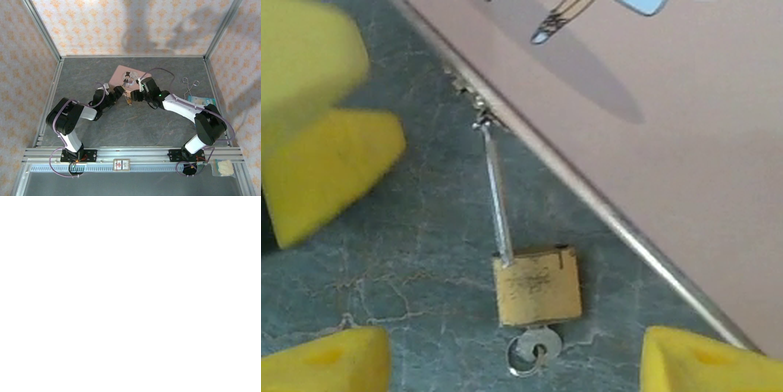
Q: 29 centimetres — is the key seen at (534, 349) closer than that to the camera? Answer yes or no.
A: yes
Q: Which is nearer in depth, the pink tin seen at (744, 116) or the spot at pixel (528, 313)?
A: the pink tin seen at (744, 116)
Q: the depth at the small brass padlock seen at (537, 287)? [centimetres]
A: 20.8 centimetres
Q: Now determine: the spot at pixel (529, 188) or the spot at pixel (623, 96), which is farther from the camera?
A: the spot at pixel (529, 188)
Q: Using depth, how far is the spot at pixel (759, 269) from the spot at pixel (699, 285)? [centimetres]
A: 1.2 centimetres
